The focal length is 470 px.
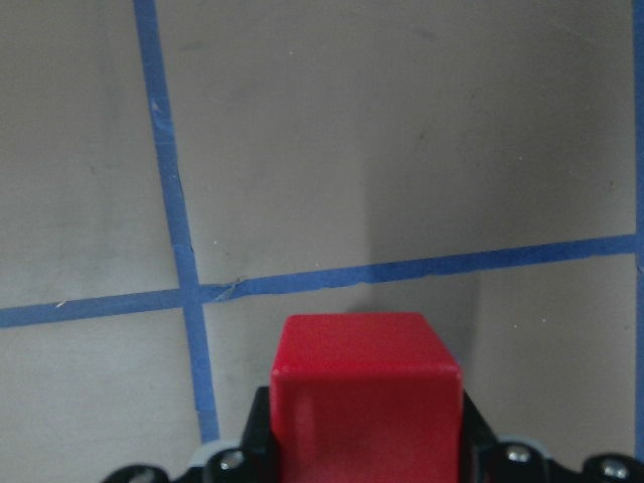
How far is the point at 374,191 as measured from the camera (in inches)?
9.21

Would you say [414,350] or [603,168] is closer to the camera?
[414,350]

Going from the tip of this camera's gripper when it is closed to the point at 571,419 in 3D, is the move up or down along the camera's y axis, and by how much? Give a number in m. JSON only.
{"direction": "down", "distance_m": 0.040}

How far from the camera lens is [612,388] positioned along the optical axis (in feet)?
0.84

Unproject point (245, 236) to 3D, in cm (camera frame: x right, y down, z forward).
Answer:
(-4.0, -0.2, 23.4)

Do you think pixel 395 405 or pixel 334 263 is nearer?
pixel 395 405

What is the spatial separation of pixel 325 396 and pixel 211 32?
178mm

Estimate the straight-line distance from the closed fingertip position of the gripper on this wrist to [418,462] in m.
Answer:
0.04

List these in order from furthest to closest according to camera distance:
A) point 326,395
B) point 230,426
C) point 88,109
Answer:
point 230,426
point 88,109
point 326,395

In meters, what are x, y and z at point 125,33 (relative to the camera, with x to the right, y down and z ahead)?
(-0.093, -0.097, 0.218)

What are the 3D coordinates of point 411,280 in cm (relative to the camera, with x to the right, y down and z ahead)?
(4.5, 2.0, 24.1)

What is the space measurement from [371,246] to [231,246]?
0.07m

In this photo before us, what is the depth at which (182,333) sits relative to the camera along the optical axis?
0.789ft

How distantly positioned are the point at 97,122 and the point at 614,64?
25.3 centimetres

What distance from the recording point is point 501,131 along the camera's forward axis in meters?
0.23

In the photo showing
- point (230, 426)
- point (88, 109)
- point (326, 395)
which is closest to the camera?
point (326, 395)

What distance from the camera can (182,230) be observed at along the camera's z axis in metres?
0.23

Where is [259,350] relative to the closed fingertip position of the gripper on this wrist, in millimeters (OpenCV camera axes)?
(-46, -1, 83)

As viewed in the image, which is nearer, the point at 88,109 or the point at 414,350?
the point at 414,350

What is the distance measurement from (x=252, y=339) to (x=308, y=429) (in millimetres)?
126

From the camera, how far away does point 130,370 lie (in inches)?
9.53

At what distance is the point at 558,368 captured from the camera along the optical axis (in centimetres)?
25.2

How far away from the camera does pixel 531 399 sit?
254 millimetres

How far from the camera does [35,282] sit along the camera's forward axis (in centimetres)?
23.3

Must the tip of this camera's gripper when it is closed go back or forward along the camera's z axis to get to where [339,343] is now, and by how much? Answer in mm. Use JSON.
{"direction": "back", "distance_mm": 21}

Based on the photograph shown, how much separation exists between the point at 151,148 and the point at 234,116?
0.04m

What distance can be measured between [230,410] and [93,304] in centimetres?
8.9
